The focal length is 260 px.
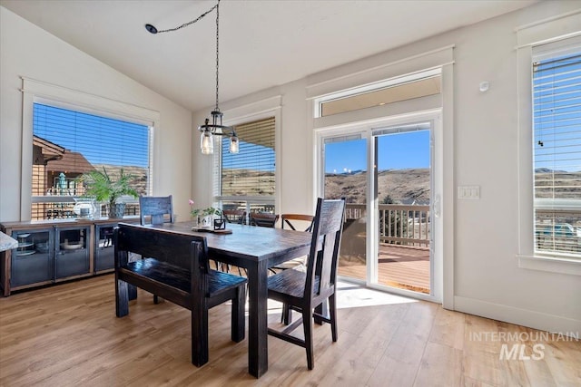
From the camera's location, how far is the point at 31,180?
11.1ft

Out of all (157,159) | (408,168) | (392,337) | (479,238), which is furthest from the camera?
(157,159)

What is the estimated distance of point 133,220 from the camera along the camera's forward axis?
377 centimetres

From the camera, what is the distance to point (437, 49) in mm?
2617

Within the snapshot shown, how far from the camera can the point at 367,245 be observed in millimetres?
3164

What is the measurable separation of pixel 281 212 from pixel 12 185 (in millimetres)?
3329

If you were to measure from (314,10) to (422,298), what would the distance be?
308 centimetres

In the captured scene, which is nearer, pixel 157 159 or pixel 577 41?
pixel 577 41

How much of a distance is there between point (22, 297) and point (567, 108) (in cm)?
545

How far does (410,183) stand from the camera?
2.94m

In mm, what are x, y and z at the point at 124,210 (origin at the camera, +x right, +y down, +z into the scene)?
(-2638, 275, 4215)

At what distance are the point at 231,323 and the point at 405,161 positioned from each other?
2.42m

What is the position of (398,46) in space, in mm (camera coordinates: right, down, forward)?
(1150, -1573, 2830)

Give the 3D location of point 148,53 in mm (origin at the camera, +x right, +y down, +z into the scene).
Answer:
(-1910, -1880, 3559)

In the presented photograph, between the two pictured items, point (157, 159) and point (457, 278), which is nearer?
point (457, 278)

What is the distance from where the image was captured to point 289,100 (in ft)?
12.3

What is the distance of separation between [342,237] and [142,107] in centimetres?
383

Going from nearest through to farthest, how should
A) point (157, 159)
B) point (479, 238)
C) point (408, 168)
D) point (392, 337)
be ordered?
point (392, 337), point (479, 238), point (408, 168), point (157, 159)

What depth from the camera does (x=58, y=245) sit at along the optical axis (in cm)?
319

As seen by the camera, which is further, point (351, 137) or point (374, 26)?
point (351, 137)

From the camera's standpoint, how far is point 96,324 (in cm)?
223

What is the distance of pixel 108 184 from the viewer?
3766 millimetres

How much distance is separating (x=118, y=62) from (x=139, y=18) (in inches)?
46.9
